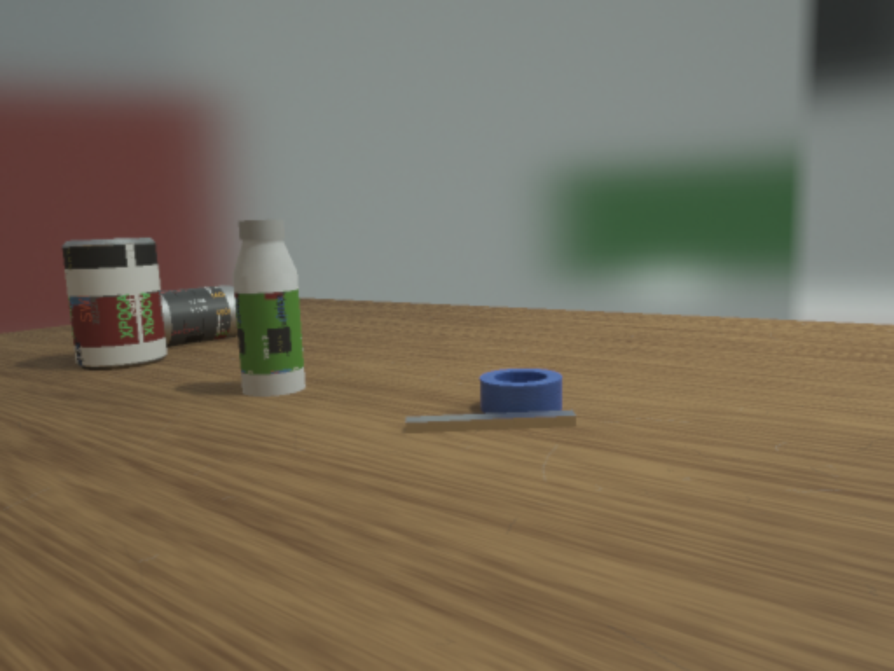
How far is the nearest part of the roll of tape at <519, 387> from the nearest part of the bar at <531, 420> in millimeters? 8
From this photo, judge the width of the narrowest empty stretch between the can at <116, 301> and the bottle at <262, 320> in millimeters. 156
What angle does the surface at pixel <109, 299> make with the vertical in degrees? 0
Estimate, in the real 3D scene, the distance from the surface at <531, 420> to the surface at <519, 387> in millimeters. 24
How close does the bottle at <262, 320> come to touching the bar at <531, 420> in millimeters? 127
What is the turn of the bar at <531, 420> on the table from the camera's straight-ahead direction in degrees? 90
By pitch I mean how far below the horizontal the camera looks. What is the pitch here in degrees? 9
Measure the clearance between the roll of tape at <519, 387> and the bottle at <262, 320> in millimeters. 138
